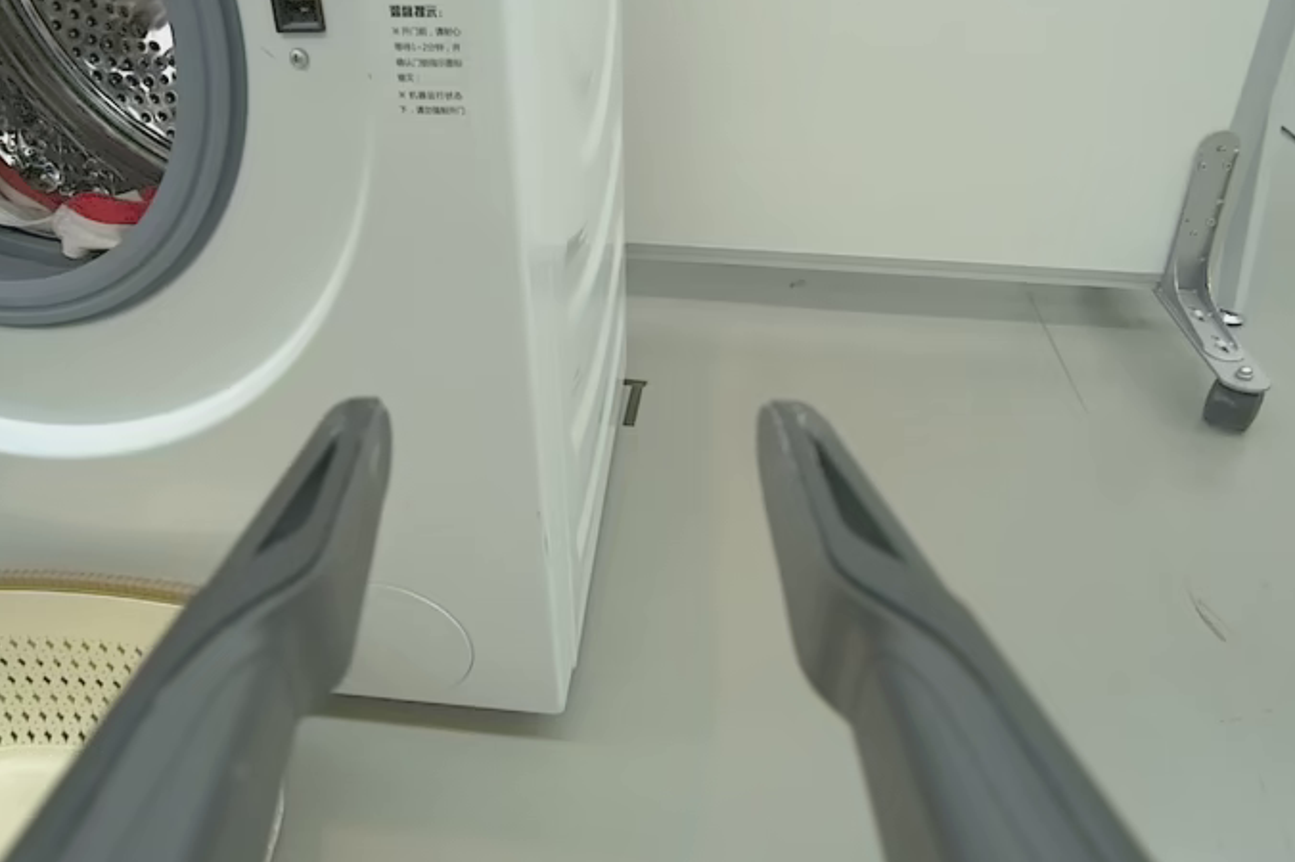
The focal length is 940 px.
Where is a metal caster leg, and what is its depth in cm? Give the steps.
Location: (1204, 320)
Edge pixels: (1192, 172), (1223, 430)
Apparent size = √((1223 - 1192)² + (430 - 172)²) = 260 px
Physical size ≈ 25.5 cm
Depth = focal length · physical size / apparent size = 940 · 25.5 / 260 = 92.2 cm
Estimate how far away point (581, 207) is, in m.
0.592
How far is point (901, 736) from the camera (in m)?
0.074
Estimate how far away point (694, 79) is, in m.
0.931
